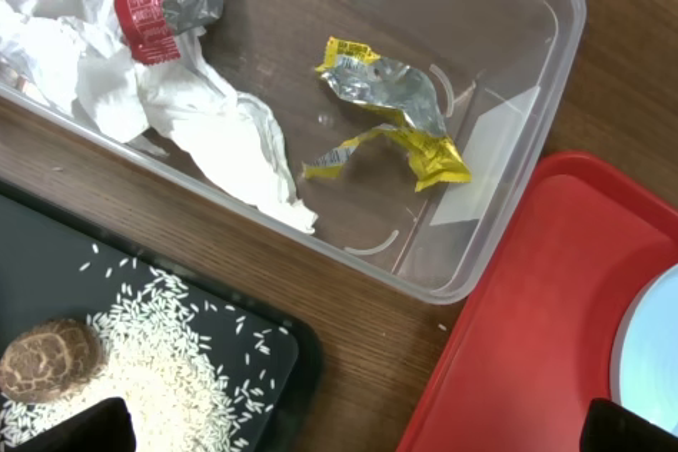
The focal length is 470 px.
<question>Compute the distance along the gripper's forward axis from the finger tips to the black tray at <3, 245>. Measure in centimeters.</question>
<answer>Approx. 16.4cm.</answer>
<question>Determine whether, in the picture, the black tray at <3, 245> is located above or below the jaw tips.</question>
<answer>Above.</answer>
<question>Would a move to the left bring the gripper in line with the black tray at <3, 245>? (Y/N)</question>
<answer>Y.</answer>
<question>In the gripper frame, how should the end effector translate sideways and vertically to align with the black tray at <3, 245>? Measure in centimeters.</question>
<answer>Left by 20.1cm, down by 3.5cm.</answer>
